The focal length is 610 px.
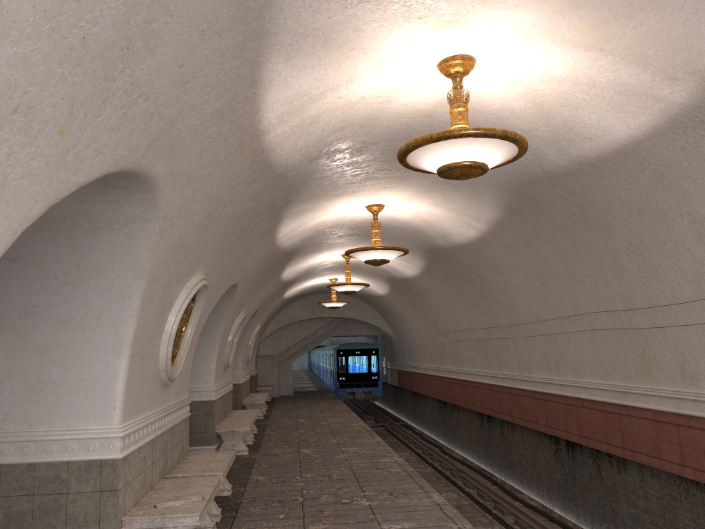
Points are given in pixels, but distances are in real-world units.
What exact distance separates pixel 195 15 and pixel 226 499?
246 inches

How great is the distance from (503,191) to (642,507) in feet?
14.1

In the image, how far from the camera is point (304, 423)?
50.2 ft

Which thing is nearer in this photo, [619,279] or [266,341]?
[619,279]

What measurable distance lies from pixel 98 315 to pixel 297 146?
2.29 meters

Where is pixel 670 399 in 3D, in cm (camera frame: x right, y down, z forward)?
(355, 151, 683)

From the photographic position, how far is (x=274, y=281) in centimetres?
1380

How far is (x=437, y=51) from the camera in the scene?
4651 mm

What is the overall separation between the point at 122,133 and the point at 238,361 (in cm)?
1420

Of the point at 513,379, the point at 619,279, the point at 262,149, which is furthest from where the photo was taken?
the point at 513,379

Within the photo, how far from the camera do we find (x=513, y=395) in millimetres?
11685

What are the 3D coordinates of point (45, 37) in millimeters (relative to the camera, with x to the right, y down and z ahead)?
(-1060, -784, 2110)

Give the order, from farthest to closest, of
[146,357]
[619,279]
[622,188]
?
[619,279], [622,188], [146,357]

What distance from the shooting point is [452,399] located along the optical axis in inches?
636

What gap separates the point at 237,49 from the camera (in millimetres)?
3395

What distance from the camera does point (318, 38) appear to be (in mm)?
3884

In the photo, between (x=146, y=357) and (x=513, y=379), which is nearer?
(x=146, y=357)

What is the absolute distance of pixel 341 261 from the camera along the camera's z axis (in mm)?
15450

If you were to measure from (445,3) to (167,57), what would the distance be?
197 cm

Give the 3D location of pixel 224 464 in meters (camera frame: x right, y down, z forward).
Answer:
(-1.48, 2.31, 7.05)

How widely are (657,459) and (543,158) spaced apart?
12.4ft

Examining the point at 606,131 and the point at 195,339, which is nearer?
the point at 606,131

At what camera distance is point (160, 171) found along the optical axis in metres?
3.82
